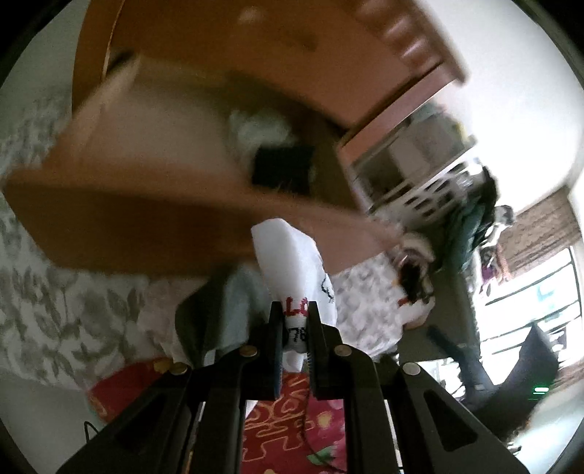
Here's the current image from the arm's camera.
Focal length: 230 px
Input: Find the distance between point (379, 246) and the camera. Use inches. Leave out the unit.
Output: 9.8
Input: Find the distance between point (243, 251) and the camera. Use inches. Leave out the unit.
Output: 7.6
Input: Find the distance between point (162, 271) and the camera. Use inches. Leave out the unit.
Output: 7.8
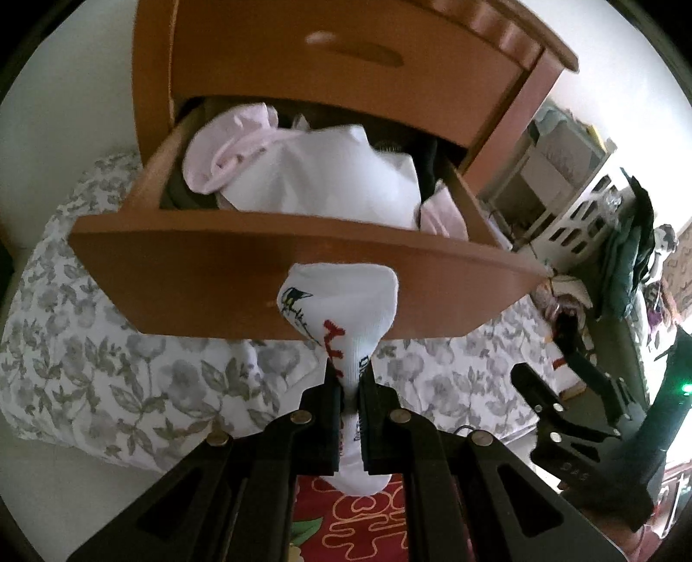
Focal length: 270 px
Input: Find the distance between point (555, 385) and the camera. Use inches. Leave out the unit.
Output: 19.0
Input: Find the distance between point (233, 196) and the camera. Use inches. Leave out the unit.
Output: 8.0
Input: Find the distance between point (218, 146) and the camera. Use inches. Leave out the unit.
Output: 7.8
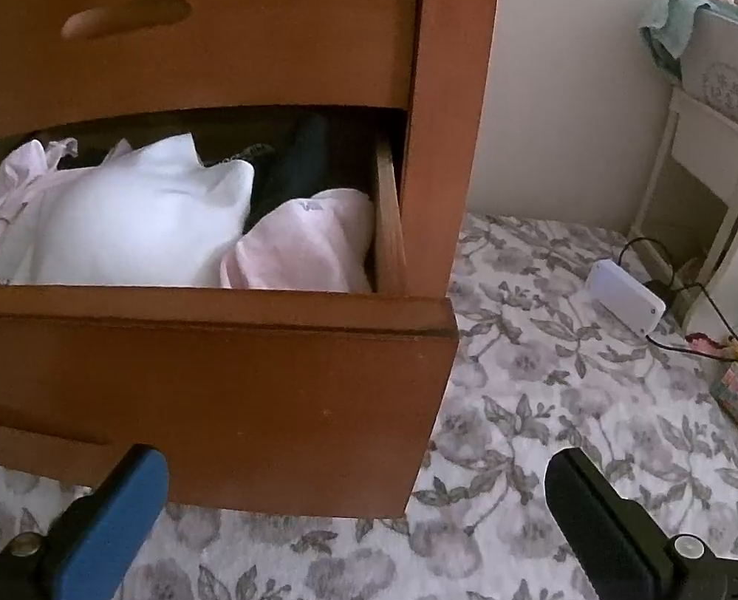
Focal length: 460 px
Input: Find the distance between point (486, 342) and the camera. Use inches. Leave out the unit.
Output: 19.4
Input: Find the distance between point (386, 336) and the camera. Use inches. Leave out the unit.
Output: 5.2
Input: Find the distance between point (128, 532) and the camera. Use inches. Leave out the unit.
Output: 3.2
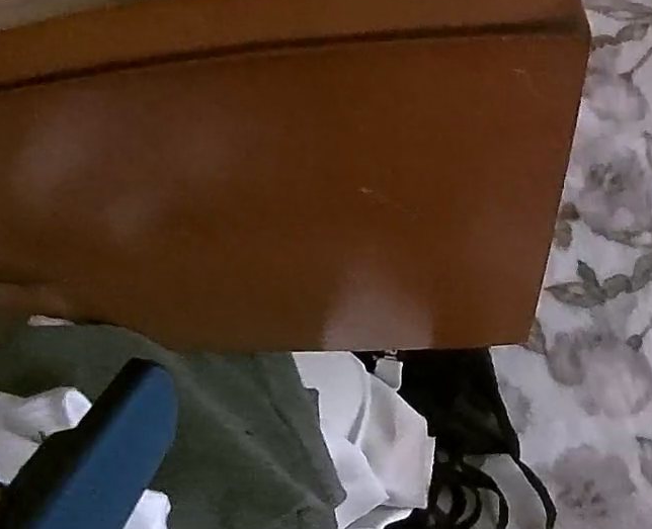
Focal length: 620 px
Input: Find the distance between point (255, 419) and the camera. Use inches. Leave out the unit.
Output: 8.9
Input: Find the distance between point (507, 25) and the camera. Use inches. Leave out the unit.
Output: 3.2
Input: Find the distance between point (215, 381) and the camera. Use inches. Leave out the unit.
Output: 8.8
